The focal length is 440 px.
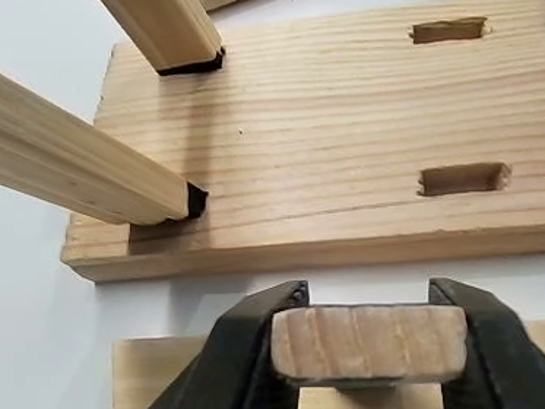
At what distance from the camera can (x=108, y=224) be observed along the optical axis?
0.691 ft

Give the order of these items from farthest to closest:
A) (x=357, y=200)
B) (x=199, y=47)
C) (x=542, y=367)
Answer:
1. (x=199, y=47)
2. (x=357, y=200)
3. (x=542, y=367)

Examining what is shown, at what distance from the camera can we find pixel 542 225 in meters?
0.154

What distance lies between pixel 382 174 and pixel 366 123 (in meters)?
0.028

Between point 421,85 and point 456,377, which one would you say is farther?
point 421,85

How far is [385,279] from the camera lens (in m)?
0.180

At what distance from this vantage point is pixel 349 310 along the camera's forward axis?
71 mm

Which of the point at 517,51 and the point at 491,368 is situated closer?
the point at 491,368

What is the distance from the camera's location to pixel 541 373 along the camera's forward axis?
5.6 centimetres

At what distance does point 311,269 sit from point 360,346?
0.127m

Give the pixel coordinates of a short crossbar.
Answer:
(370, 342)

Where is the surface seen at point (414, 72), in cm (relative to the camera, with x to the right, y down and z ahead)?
(6.6, -6.1, 20.7)

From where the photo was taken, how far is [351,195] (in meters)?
0.184

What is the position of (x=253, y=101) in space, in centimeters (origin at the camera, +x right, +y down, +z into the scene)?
(-0.8, -4.9, 22.7)

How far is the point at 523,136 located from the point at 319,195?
89 mm

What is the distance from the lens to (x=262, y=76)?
0.764 ft

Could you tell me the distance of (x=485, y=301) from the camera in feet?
0.243
